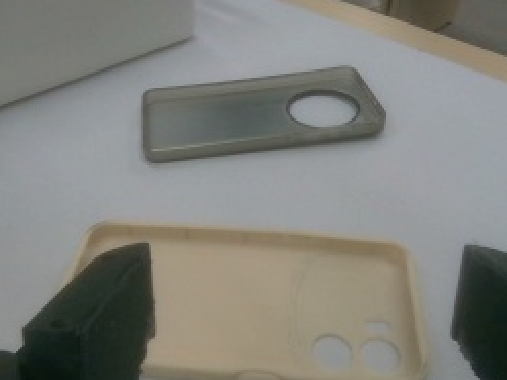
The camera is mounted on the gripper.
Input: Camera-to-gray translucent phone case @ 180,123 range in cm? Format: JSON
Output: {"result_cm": 31.2}
